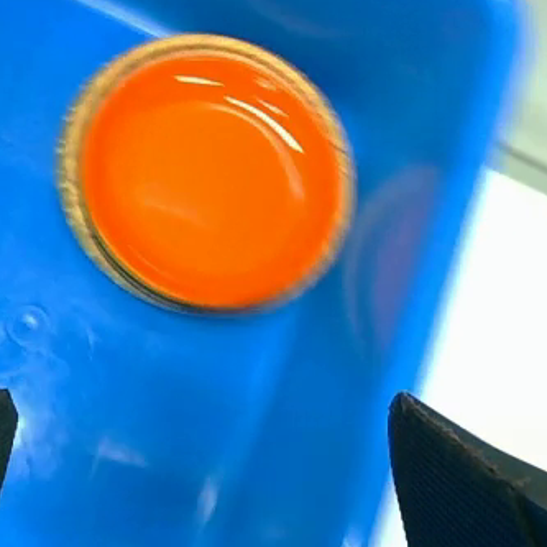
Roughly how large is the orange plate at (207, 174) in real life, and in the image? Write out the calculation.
True size ≈ 17.8 cm
Edge pixels: (60, 160), (350, 184)
Size in the image = √((350 - 60)² + (184 - 160)²) = 291 px
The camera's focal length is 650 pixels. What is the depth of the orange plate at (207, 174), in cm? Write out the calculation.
Distance from the camera = focal length · true size / size in the image = 650 · 17.8 / 291 = 39.8 cm
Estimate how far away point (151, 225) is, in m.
0.381
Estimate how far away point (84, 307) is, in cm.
39.9
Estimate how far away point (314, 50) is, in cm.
41.1
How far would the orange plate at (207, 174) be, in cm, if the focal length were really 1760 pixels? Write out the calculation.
Distance from the camera = focal length · true size / size in the image = 1760 · 17.8 / 291 = 107.7 cm
